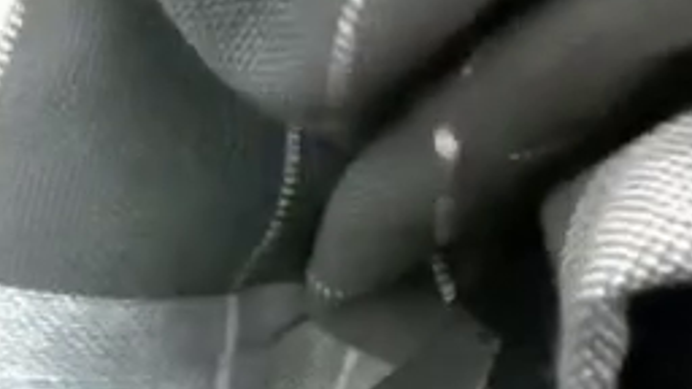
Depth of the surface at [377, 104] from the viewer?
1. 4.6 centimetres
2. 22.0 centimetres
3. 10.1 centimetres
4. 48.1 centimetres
3
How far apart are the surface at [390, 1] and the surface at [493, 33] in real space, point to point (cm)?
1.1 centimetres.
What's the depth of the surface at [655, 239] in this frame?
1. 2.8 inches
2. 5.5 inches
1
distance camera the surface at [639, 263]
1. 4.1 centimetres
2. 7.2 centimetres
2
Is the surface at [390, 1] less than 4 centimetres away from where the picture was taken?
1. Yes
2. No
2
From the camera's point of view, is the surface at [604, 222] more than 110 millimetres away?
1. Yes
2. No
2
